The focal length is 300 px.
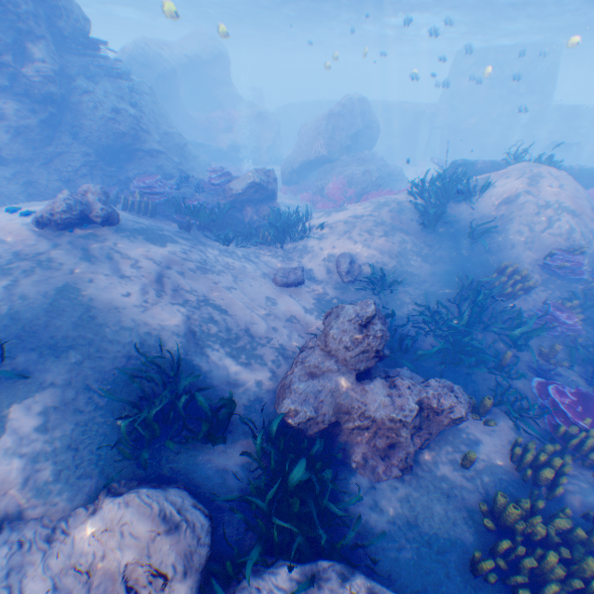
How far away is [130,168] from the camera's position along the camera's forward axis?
13.5 m

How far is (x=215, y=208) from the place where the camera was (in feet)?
42.8

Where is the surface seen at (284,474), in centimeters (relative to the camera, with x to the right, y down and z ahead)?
(-18, 267, 449)

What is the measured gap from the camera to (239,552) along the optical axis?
381cm

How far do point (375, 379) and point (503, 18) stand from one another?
38476 millimetres

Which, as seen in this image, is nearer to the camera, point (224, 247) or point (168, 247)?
point (168, 247)

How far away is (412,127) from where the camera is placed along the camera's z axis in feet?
104

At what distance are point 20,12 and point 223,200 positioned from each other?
8.32 m

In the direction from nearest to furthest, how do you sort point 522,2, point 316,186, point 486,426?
point 486,426
point 316,186
point 522,2

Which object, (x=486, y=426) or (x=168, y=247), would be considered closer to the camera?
(x=486, y=426)

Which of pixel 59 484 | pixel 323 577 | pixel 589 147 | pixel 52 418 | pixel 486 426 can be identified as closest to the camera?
pixel 323 577

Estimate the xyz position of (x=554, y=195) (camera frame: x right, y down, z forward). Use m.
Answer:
(9.01, -3.56, 10.45)

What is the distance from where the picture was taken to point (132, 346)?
19.4 ft

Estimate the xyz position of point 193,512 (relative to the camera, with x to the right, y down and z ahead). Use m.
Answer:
(-1.35, 2.81, 3.89)

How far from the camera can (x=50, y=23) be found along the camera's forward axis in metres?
10.9

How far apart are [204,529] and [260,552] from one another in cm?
77

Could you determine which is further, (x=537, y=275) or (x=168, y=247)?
(x=537, y=275)

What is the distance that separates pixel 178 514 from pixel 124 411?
210cm

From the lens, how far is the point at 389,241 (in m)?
10.8

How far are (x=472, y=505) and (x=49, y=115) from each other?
679 inches

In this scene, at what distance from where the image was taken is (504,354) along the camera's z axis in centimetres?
722

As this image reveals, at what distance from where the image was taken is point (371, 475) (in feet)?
17.0

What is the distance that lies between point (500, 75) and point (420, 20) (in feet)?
31.6
